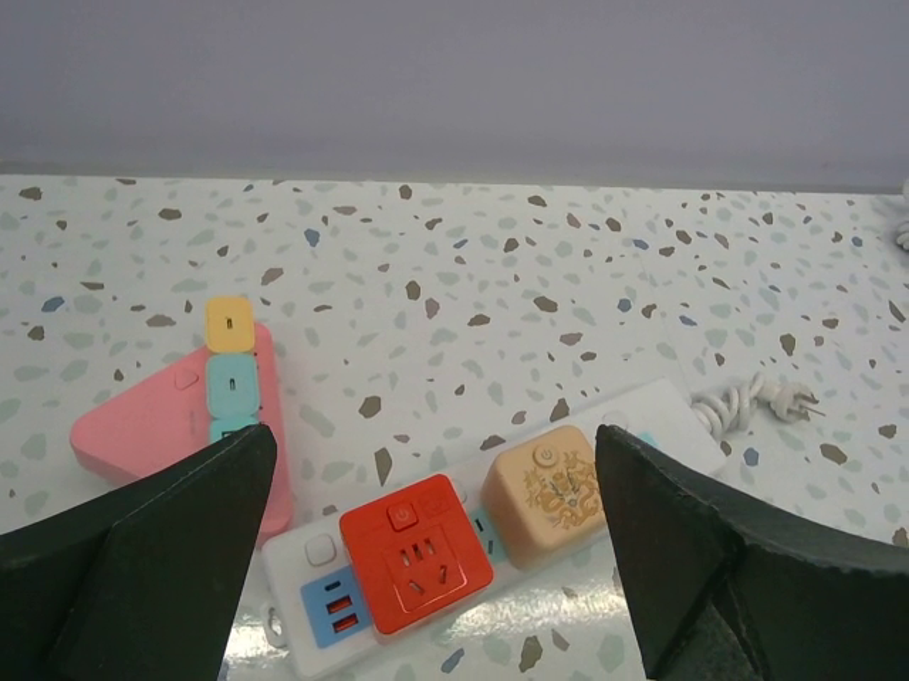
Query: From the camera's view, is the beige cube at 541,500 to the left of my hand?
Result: No.
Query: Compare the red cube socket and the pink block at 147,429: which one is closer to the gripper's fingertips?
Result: The red cube socket.
